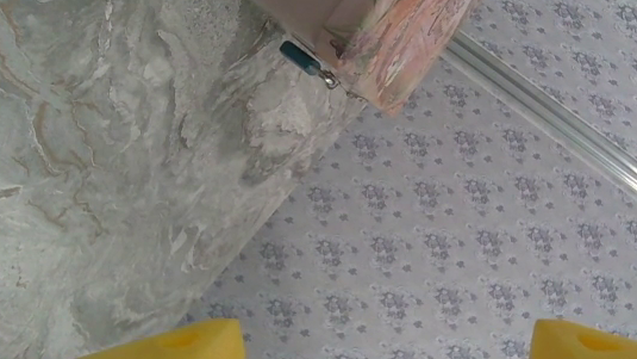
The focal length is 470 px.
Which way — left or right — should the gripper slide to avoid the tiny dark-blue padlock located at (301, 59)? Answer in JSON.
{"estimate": "right"}
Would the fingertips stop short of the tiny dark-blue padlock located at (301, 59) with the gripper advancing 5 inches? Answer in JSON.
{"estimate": true}
